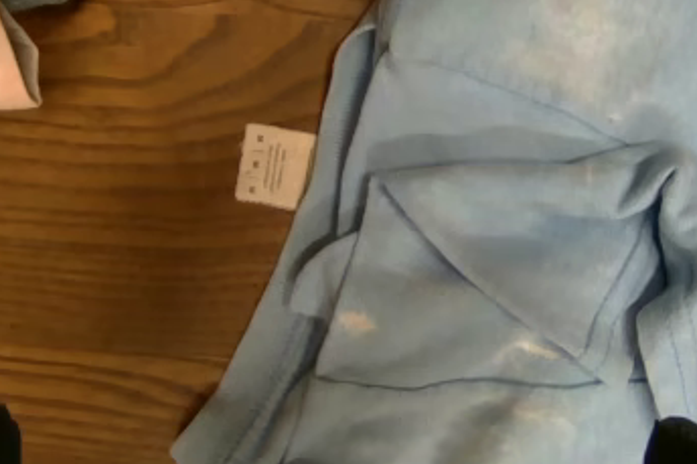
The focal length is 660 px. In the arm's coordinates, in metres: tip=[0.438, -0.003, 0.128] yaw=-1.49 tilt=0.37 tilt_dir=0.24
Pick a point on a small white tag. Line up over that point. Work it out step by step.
Small white tag: at (268, 185)
Going straight down, the gripper lands at: (355, 287)
Offset right in the image ≈ -0.031 m
Offset up in the image ≈ 0.030 m
Image right, in the arm's axes = (cos(yaw), sin(yaw)) = (cos(-1.49), sin(-1.49)) = (0.081, -0.997)
Image up, in the arm's axes = (-sin(yaw), cos(yaw)) = (0.997, 0.081)
Move = offset right × image right + offset up × image up = -0.031 × (0.081, -0.997) + 0.030 × (0.997, 0.081) = (0.027, 0.033) m
Target = tip + move = (0.438, -0.003) + (0.027, 0.033) = (0.465, 0.030) m
Distance to move = √(0.027² + 0.033²) = 0.043 m
Lined up already (within 0.02 m)? 0.043 ≥ 0.02, so no
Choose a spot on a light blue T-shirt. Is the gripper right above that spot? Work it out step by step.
Light blue T-shirt: at (639, 223)
Going straight down, the gripper lands at: (355, 287)
Offset right in the image ≈ 0.087 m
Offset up in the image ≈ 0.020 m
Image right, in the arm's axes = (cos(yaw), sin(yaw)) = (cos(-1.49), sin(-1.49)) = (0.081, -0.997)
Image up, in the arm's axes = (-sin(yaw), cos(yaw)) = (0.997, 0.081)
Move = offset right × image right + offset up × image up = 0.087 × (0.081, -0.997) + 0.020 × (0.997, 0.081) = (0.027, -0.085) m
Target = tip + move = (0.438, -0.003) + (0.027, -0.085) = (0.465, -0.088) m
Distance to move = √(0.027² + (-0.085)²) = 0.089 m
Lined up (within 0.02 m)? 0.089 ≥ 0.02, so no
